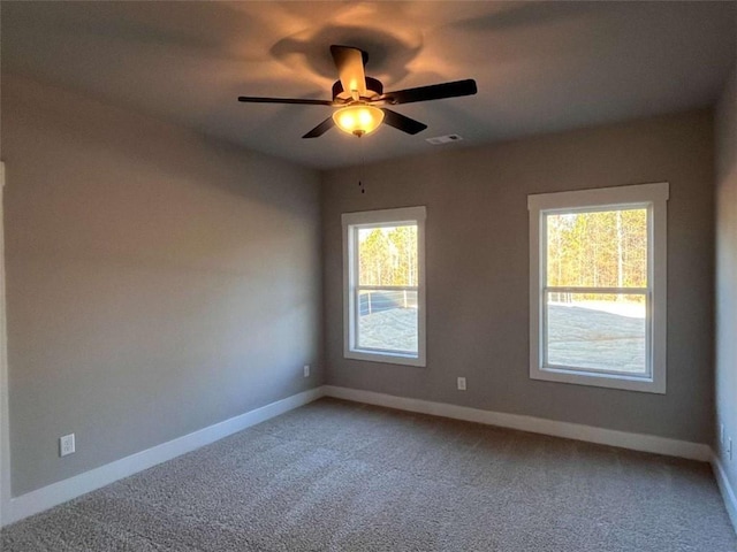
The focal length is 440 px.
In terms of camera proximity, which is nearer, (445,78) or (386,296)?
(445,78)

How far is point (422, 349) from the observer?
4676 millimetres

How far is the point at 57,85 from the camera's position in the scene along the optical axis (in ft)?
9.41

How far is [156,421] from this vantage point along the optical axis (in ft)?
11.4

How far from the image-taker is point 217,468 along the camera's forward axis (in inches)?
132

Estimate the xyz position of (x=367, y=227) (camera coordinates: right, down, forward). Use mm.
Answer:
(-7, -573, 5141)

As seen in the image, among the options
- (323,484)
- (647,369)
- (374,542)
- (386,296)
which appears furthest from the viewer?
(386,296)

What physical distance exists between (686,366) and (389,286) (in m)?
2.80

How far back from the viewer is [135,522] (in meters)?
2.63

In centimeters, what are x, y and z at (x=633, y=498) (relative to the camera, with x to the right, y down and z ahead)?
(173, 145, 286)

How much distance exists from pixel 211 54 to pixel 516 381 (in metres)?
3.62

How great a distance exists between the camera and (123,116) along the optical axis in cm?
328

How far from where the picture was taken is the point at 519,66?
8.65ft

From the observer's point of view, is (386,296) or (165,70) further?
(386,296)

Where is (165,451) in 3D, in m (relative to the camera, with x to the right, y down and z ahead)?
(-1.63, 1.41, 3.52)

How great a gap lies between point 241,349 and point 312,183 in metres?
2.08

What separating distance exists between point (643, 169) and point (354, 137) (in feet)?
8.01

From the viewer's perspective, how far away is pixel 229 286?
4.12 metres

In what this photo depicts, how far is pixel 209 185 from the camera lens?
392 cm

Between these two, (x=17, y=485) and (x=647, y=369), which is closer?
(x=17, y=485)

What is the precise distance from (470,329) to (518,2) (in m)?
2.99

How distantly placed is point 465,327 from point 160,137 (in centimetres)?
324

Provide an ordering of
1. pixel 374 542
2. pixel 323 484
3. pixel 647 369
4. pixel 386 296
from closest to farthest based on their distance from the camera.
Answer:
pixel 374 542 < pixel 323 484 < pixel 647 369 < pixel 386 296
